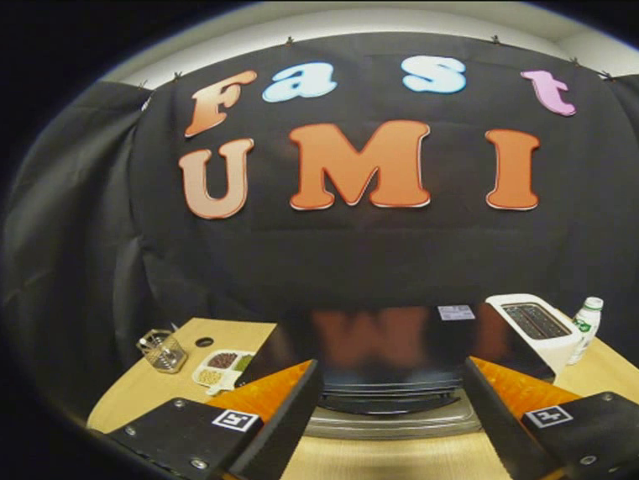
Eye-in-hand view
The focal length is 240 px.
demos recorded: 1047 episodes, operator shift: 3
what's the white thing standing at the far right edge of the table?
A white bottle with green markings
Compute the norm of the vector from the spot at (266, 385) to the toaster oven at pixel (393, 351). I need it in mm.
199
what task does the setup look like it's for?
Some kind of food prep or cooking
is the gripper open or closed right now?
The gripper is open.
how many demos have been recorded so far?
1047 episodes
